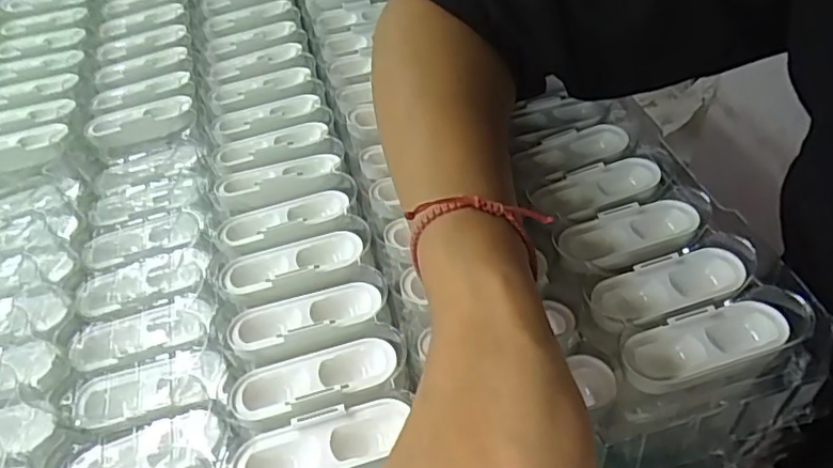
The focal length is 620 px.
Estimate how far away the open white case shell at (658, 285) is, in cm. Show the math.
Opposite edges: (592, 314), (742, 261)
True size ≈ 6.9 cm
Apparent size = sqrt((742 - 592)^2 + (314 - 261)^2) = 159 px
Distance from the camera = focal length * true size / apparent size = 620 * 6.9 / 159 = 26.9 cm
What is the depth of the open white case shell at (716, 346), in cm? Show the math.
Opposite edges: (626, 374), (786, 319)
True size ≈ 6.7 cm
Apparent size = sqrt((786 - 626)^2 + (374 - 319)^2) = 169 px
Distance from the camera = focal length * true size / apparent size = 620 * 6.7 / 169 = 24.6 cm
